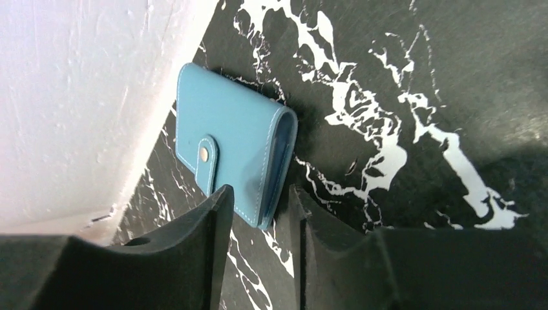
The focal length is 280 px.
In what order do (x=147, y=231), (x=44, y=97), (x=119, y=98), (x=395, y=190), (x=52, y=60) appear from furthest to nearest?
1. (x=147, y=231)
2. (x=119, y=98)
3. (x=44, y=97)
4. (x=52, y=60)
5. (x=395, y=190)

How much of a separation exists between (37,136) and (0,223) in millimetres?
208

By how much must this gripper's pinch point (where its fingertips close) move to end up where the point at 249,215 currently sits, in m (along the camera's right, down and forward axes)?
(-0.007, 0.015, 0.011)

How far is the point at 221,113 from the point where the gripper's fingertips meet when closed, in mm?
50

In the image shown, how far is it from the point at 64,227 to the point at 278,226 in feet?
1.507

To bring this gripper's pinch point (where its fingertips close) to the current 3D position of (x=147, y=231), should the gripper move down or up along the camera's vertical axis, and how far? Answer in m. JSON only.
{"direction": "down", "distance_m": 0.078}

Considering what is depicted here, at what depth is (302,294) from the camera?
0.089 m

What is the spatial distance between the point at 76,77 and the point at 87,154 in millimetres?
123

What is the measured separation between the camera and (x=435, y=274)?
3.1cm

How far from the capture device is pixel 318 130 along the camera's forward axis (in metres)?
0.138

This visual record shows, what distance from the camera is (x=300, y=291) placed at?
91mm

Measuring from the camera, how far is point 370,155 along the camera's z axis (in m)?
0.119

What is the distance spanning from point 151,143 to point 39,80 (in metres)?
0.127

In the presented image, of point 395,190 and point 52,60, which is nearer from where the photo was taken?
point 395,190

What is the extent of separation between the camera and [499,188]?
0.087m

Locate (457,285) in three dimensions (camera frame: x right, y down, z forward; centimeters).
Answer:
(2.0, 1.4, 3.0)

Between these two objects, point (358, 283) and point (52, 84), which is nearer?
point (358, 283)

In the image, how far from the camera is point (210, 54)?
204 mm

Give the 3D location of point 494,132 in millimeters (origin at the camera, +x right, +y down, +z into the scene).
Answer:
(69, -8, 87)

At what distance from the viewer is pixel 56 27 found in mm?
173

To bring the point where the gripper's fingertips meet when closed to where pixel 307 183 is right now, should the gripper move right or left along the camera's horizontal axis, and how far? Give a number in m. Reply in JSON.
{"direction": "right", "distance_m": 0.025}

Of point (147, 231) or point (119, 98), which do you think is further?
point (147, 231)

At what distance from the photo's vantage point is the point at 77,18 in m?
0.173

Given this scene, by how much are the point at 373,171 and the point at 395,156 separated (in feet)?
0.038

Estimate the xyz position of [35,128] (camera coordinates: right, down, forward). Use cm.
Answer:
(-20.8, -2.5, 24.1)

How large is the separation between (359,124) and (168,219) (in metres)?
0.251

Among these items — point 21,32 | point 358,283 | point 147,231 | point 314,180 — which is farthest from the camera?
point 147,231
